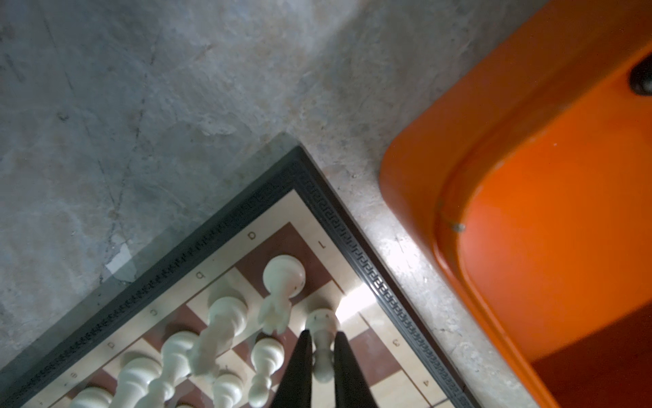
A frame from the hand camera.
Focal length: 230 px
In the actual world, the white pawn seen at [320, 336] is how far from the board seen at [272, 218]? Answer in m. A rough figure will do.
0.05 m
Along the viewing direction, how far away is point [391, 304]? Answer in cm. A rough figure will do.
11 cm
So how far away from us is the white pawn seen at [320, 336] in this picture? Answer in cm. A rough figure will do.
10 cm
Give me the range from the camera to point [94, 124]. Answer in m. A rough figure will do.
0.10 m
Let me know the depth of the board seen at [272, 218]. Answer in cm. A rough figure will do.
10 cm
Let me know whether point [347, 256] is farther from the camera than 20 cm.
no
